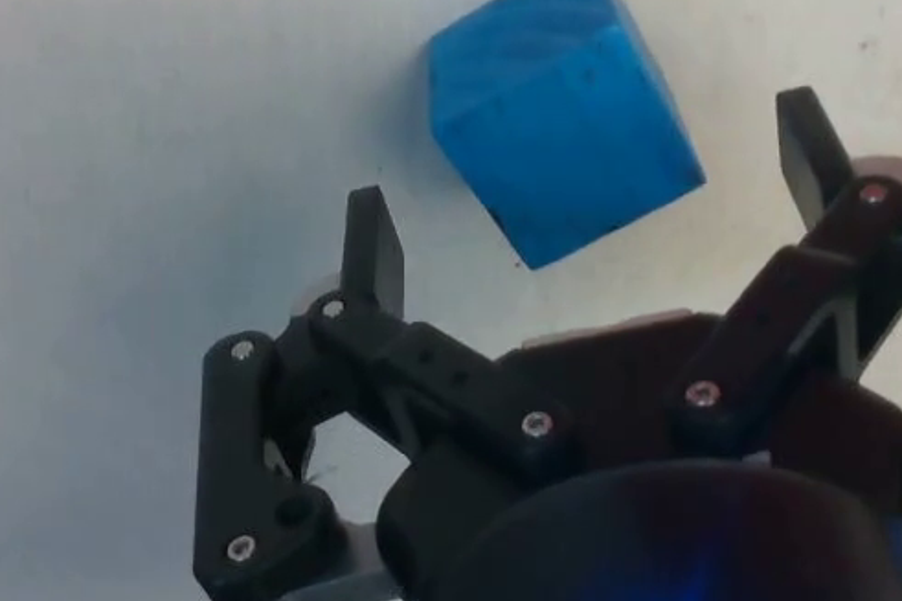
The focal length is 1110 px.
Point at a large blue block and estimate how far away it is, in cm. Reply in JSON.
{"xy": [555, 118], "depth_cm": 25.8}
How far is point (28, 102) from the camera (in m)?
0.308
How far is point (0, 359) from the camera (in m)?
0.365
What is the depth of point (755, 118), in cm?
31.5
